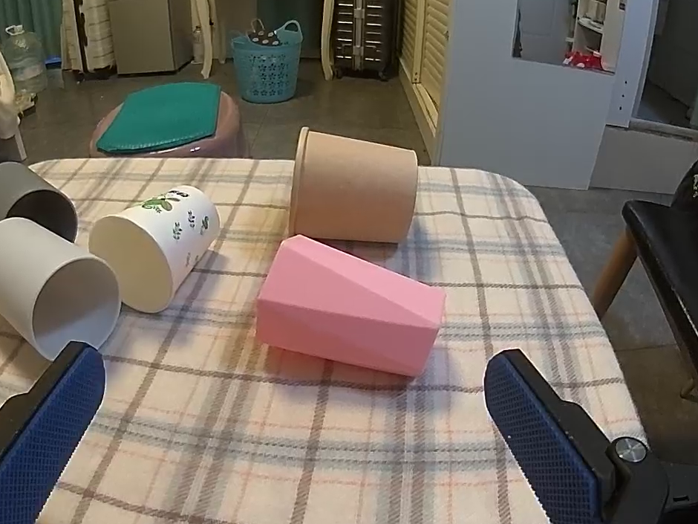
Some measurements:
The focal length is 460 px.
| the pink angular cup located at column 324, row 301 longest dimension | 9.5 cm. |
| the tan cup located at column 353, row 187 aperture needed | 8.8 cm. |
| the pink angular cup located at column 324, row 301 - width | 5.7 cm. |
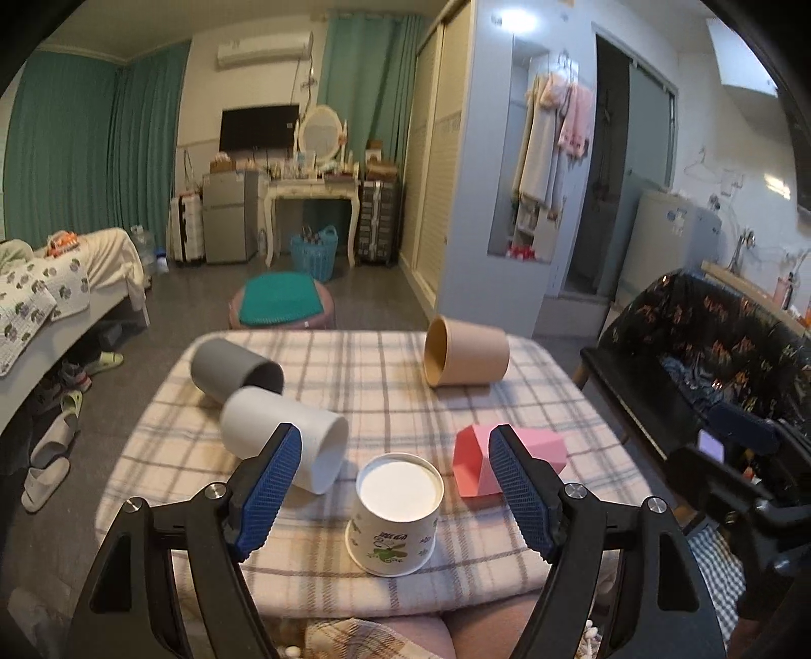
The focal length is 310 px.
| the brown cup located at column 463, row 353 aperture needed | 7.6 cm. |
